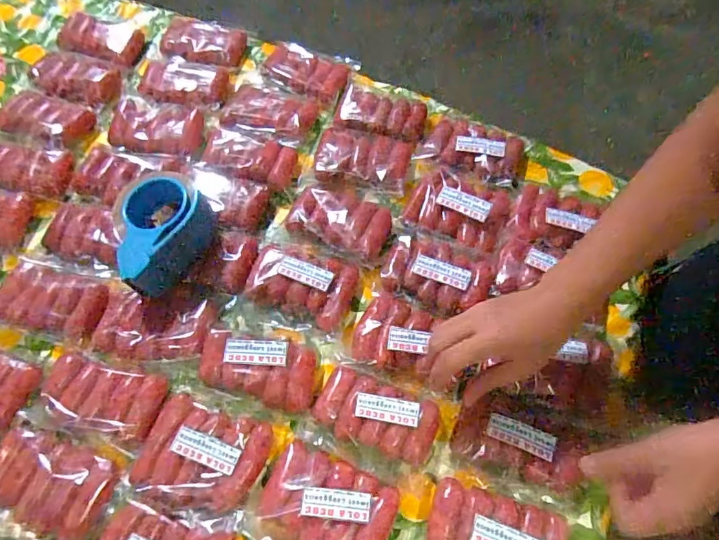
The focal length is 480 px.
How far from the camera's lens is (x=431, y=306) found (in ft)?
1.886

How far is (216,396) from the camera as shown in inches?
21.05

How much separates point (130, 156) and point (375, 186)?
34.1cm

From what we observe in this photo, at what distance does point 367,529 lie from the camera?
45.5 cm

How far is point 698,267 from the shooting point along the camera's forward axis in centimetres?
53.2

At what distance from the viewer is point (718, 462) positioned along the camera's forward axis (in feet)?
1.321

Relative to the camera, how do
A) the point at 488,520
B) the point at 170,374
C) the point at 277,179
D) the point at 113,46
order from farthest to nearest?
1. the point at 113,46
2. the point at 277,179
3. the point at 170,374
4. the point at 488,520

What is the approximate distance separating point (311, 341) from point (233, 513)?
0.198m

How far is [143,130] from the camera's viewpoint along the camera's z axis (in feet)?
2.262

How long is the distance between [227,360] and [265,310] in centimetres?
8.0

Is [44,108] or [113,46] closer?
[44,108]

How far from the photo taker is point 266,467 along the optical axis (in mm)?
510

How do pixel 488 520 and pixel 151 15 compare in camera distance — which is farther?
pixel 151 15

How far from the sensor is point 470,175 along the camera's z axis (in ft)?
2.182

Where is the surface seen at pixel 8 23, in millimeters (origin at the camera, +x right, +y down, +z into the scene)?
(-592, -415, 818)

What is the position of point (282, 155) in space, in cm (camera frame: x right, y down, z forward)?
(-10.9, -16.1, 67.9)

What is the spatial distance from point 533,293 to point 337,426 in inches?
9.66

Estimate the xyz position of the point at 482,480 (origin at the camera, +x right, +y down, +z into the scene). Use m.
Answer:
(0.128, 0.218, 0.488)

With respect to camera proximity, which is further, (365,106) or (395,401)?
(365,106)

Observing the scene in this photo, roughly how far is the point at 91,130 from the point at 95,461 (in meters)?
0.476

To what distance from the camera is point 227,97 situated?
724mm

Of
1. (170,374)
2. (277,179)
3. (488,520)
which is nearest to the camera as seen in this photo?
(488,520)

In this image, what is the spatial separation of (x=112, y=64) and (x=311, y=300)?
51.1cm
